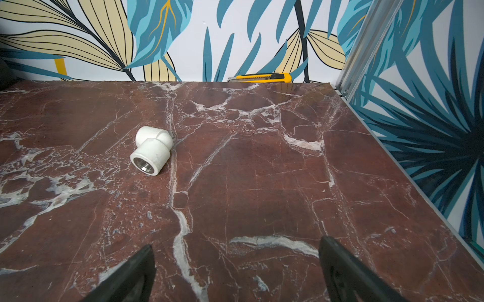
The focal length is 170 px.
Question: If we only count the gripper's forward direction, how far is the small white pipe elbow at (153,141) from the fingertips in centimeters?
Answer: 13.9

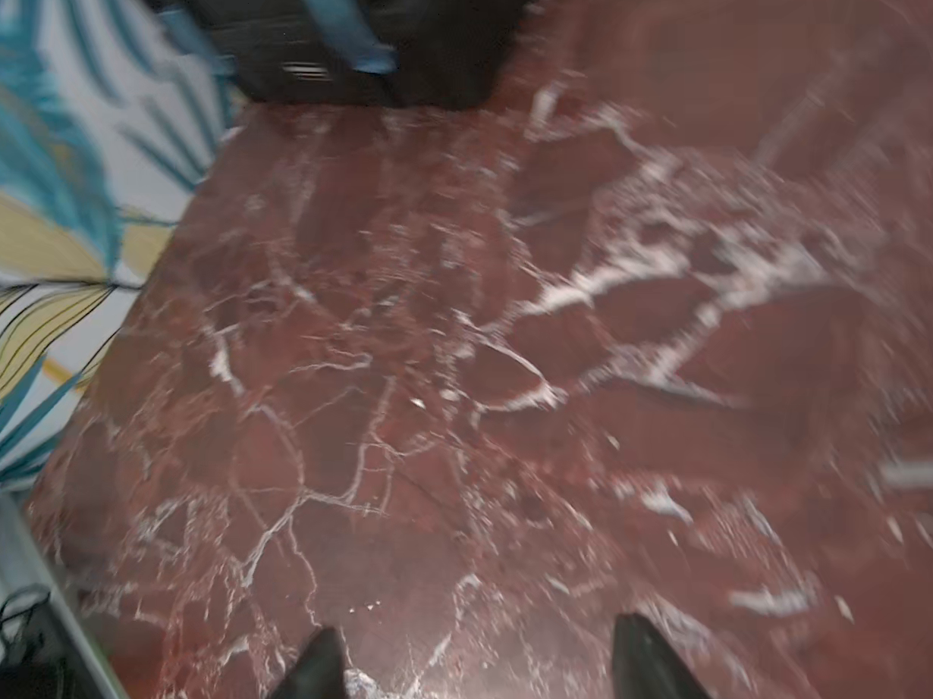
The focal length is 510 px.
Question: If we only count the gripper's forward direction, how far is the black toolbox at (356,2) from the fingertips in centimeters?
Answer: 37.6

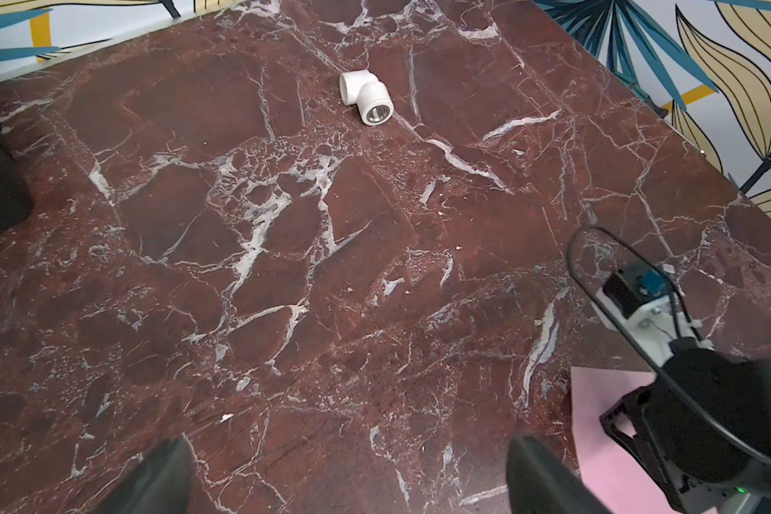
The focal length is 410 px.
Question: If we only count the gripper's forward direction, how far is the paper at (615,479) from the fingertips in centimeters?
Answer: 15.9

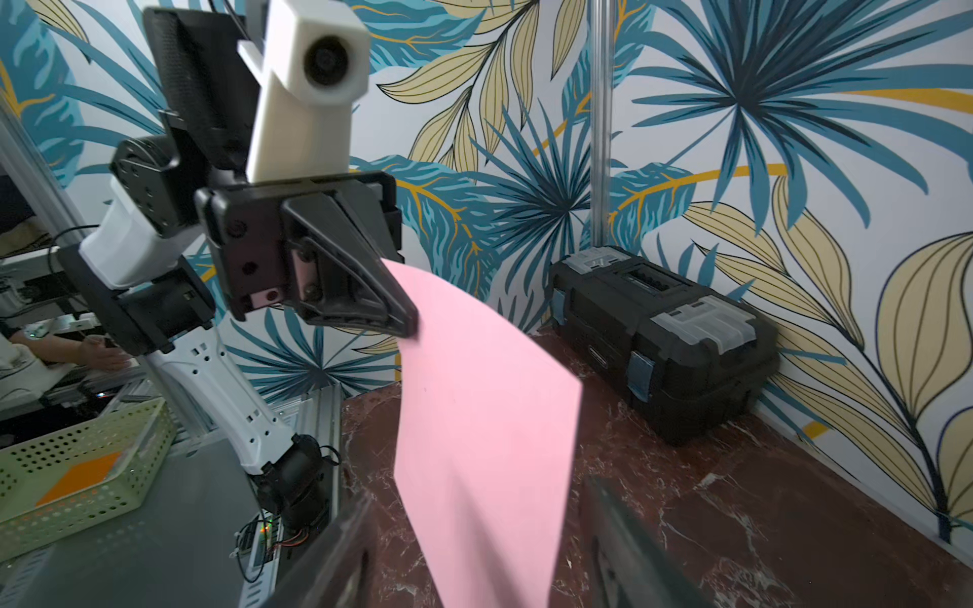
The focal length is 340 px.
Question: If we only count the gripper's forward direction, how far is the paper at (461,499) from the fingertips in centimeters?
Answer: 1.9

